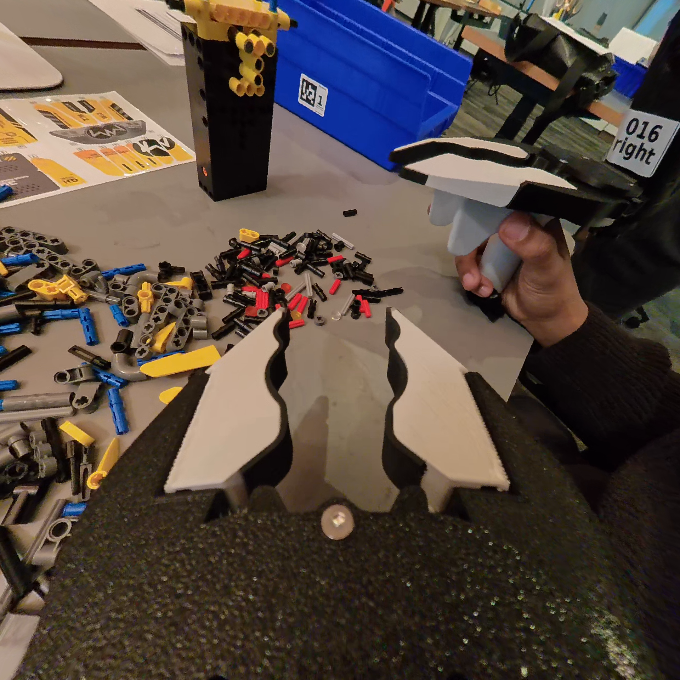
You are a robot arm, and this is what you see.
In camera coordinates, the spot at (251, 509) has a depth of 58 millimeters.
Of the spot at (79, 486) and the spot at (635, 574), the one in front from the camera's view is the spot at (79, 486).
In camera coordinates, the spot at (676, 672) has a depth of 123 millimeters.
